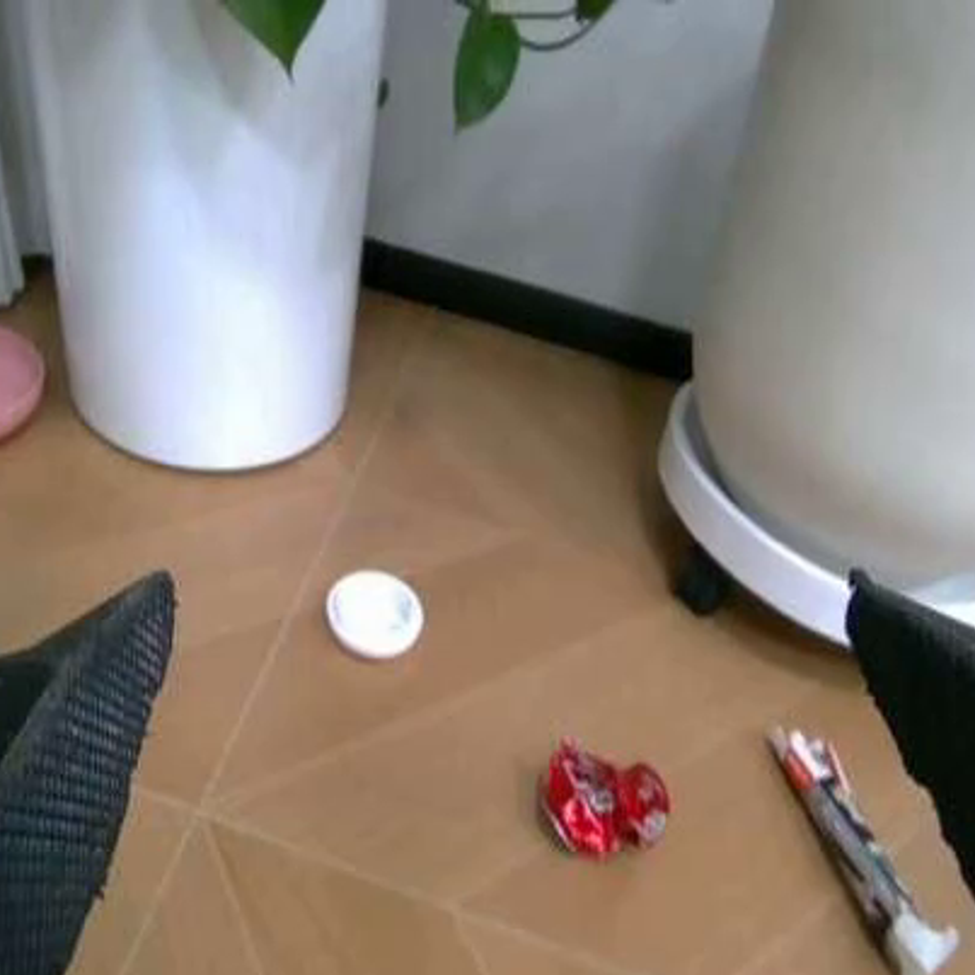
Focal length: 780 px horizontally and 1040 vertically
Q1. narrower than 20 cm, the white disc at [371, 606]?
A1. yep

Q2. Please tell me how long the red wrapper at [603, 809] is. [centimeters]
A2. 9.9 cm

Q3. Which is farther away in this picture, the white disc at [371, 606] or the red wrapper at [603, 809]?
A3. the white disc

